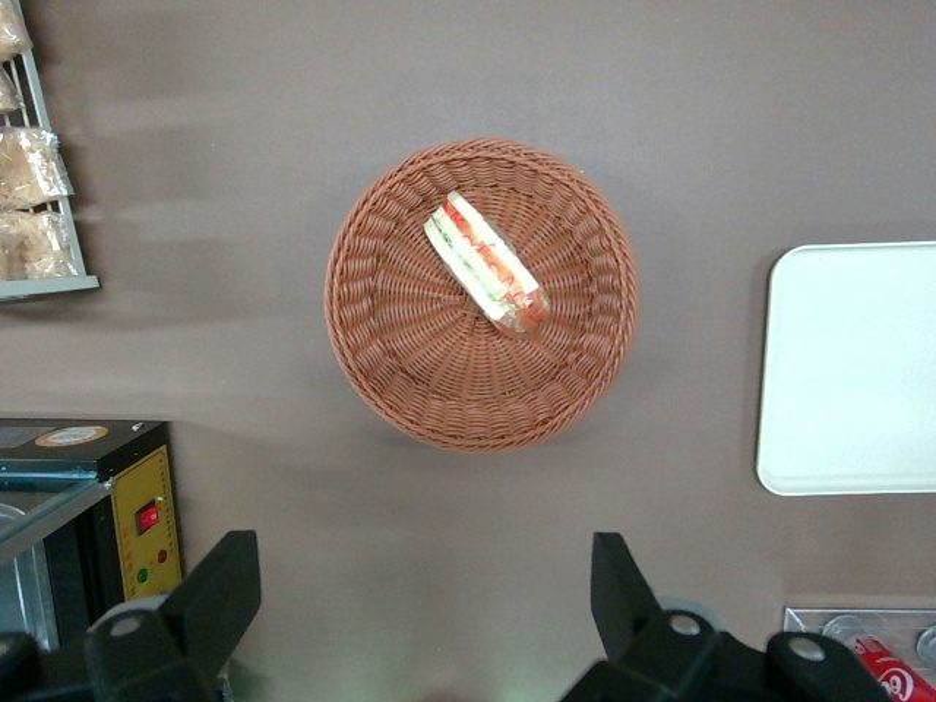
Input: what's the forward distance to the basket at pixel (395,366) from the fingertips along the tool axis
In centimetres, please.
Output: 42.3 centimeters
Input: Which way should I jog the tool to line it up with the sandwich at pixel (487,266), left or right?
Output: Right
